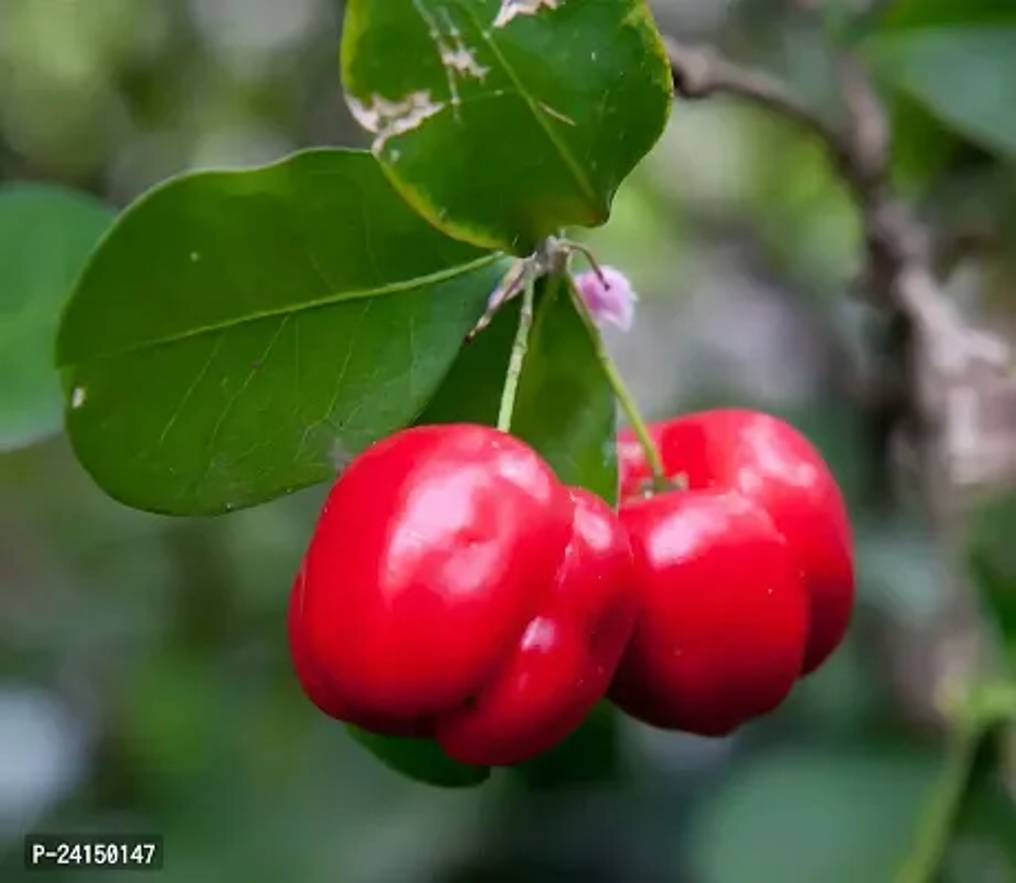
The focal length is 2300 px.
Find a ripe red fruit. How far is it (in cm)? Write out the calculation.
Location: (462, 597)
Edge pixels: (312, 544), (621, 650)
Apparent size = sqrt((621 - 312)^2 + (650 - 544)^2) = 327 px
Actual size: about 2.1 cm
Distance from the camera = focal length * actual size / apparent size = 2300 * 2.1 / 327 = 14.8 cm
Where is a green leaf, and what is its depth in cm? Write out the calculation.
Location: (261, 332)
Edge pixels: (71, 429), (451, 239)
Apparent size = sqrt((451 - 71)^2 + (429 - 239)^2) = 425 px
Actual size: about 2.9 cm
Distance from the camera = focal length * actual size / apparent size = 2300 * 2.9 / 425 = 15.7 cm
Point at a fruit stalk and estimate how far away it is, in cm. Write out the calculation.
Location: (621, 394)
Edge pixels: (568, 279), (668, 488)
Apparent size = sqrt((668 - 568)^2 + (488 - 279)^2) = 232 px
Actual size: about 1.7 cm
Distance from the camera = focal length * actual size / apparent size = 2300 * 1.7 / 232 = 16.9 cm
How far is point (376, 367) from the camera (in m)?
0.159
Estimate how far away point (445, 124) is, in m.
0.149
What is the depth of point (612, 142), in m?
0.154
